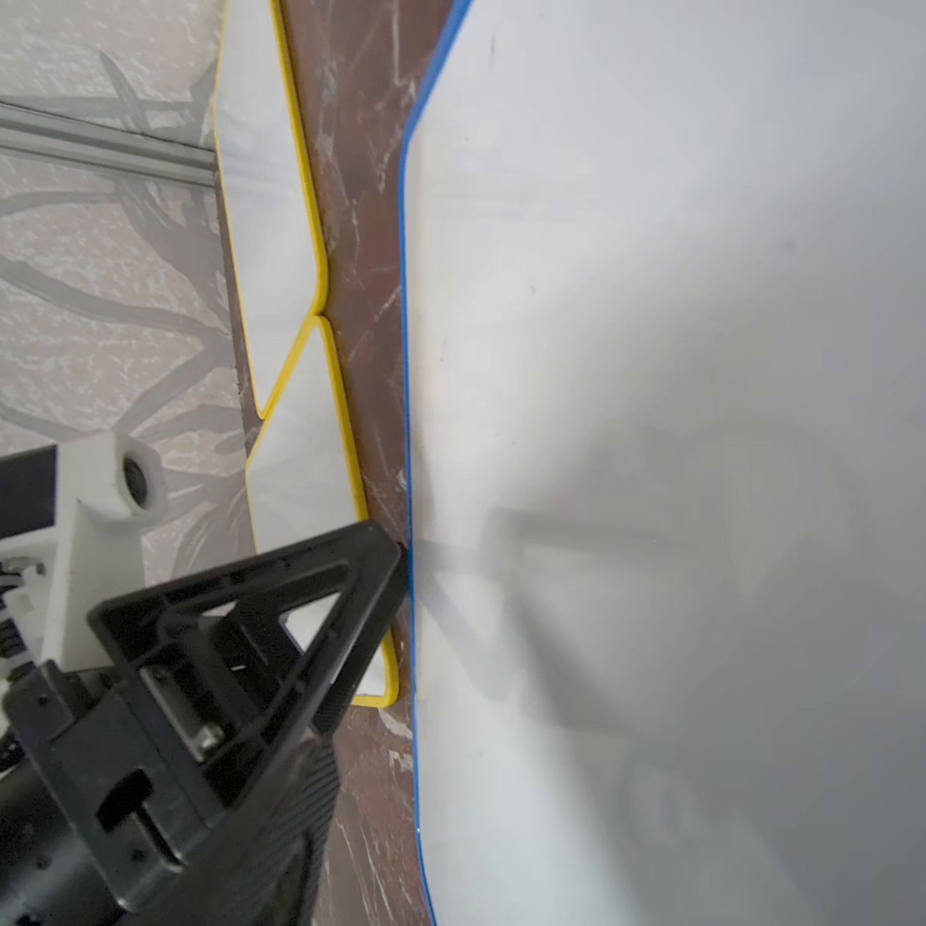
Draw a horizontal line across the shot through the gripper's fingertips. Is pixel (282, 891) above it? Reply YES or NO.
NO

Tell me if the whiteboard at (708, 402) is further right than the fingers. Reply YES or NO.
YES

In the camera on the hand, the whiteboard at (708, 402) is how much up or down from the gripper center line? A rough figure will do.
up: 2 inches

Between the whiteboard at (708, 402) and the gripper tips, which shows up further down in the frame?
the gripper tips

